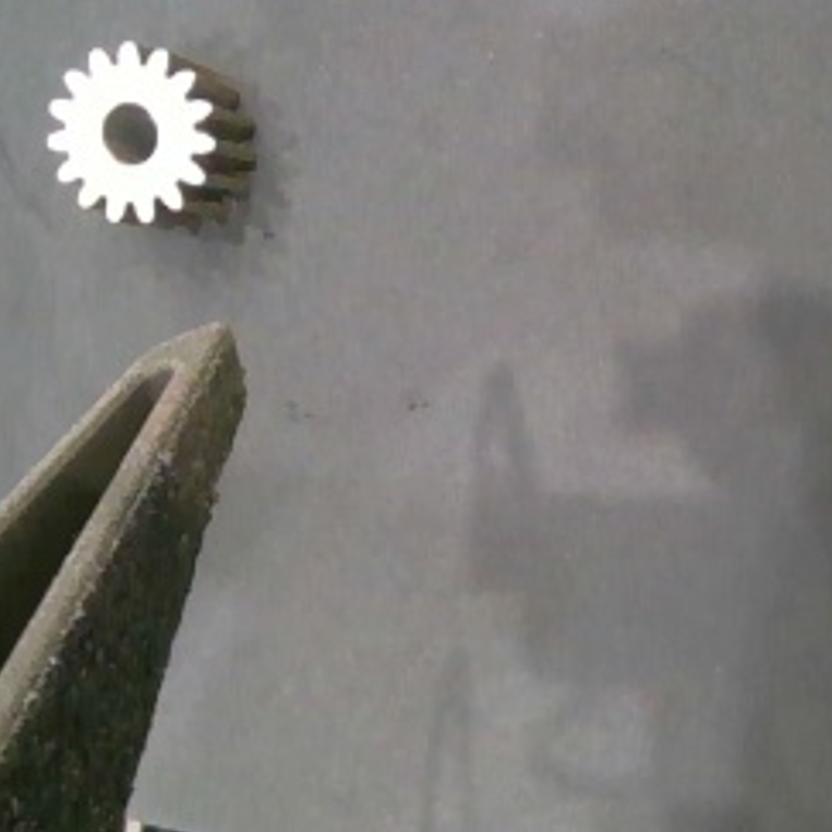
the gear near <152, 138> breadth - 4.5cm
